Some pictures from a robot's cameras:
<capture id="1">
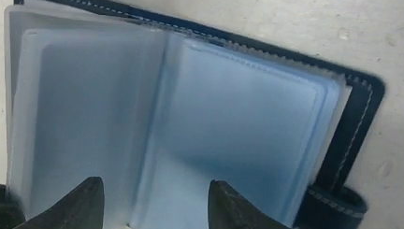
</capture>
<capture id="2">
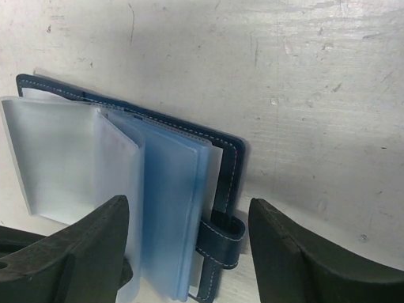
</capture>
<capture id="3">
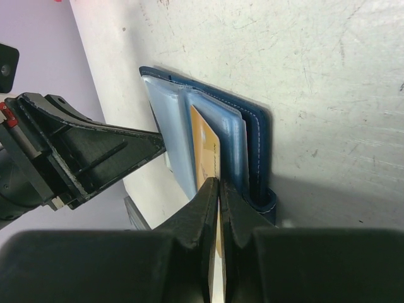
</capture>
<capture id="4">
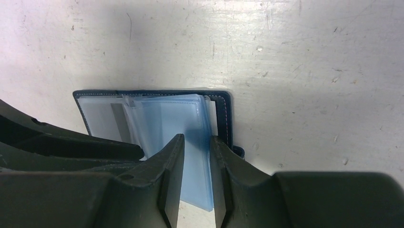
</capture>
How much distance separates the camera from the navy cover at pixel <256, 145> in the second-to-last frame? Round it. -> 13cm
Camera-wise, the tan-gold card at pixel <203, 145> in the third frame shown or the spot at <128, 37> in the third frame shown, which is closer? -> the tan-gold card at pixel <203, 145> in the third frame shown
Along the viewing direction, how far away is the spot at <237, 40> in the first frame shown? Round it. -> 16cm
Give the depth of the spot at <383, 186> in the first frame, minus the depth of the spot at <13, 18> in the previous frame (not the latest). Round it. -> -45cm
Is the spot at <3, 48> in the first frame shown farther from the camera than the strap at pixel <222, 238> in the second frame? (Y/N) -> Y
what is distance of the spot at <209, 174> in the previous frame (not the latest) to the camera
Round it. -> 16cm
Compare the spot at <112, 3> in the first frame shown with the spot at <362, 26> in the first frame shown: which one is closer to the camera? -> the spot at <362, 26> in the first frame shown
